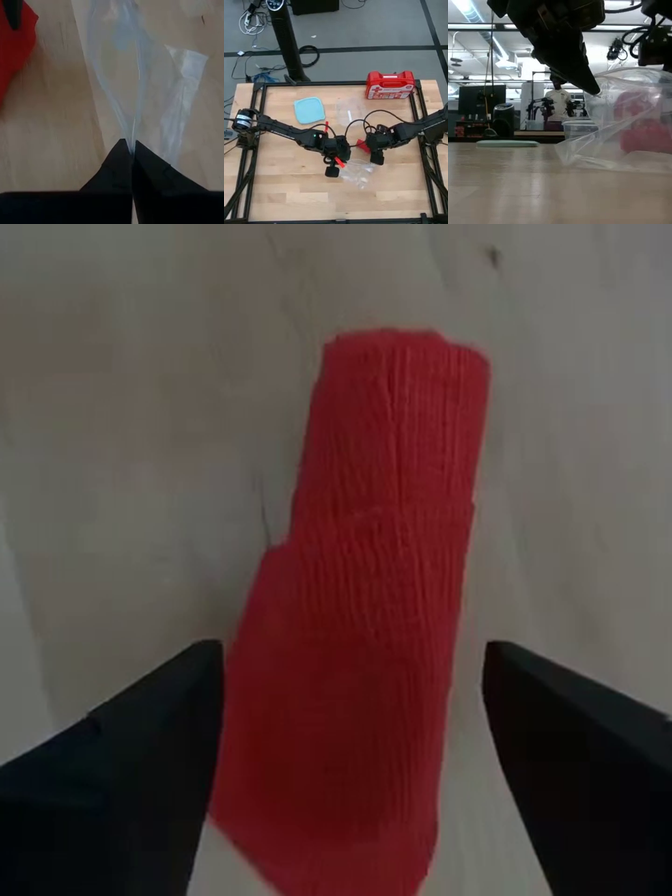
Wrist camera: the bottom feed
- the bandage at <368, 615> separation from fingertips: 1 cm
